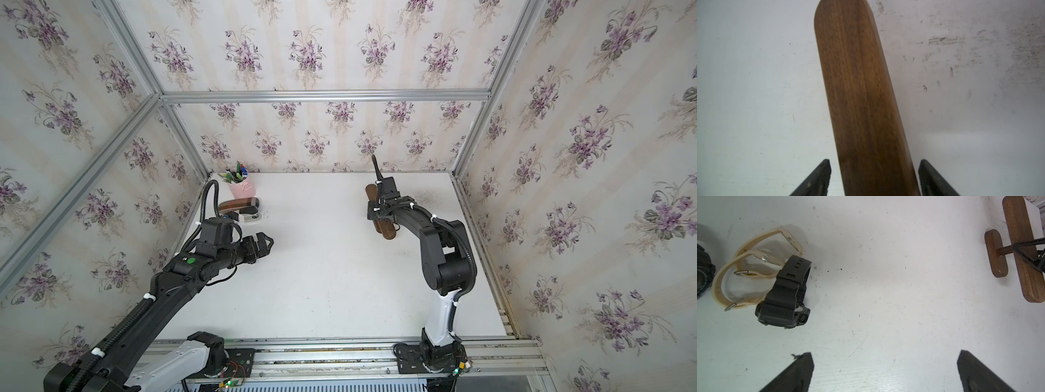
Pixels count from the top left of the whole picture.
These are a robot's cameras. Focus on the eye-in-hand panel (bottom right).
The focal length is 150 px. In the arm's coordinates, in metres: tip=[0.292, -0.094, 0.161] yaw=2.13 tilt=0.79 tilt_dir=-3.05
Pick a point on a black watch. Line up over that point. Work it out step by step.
Black watch: at (784, 294)
Where the gripper would land: (846, 330)
Offset right in the image ≈ -0.075 m
Offset up in the image ≈ 0.044 m
Image right, in the arm's axes = (cos(yaw), sin(yaw)) = (cos(2.13), sin(2.13)) = (-0.531, 0.848)
Image up, in the arm's axes = (-sin(yaw), cos(yaw)) = (-0.848, -0.531)
Move = offset right × image right + offset up × image up = -0.075 × (-0.531, 0.848) + 0.044 × (-0.848, -0.531) = (0.003, -0.087) m
Target = tip + move = (0.292, -0.094) + (0.003, -0.087) = (0.295, -0.181) m
Length of the move = √(0.003² + (-0.087)²) = 0.087 m
Lined up to begin with (within 0.02 m)? 0.087 ≥ 0.02, so no
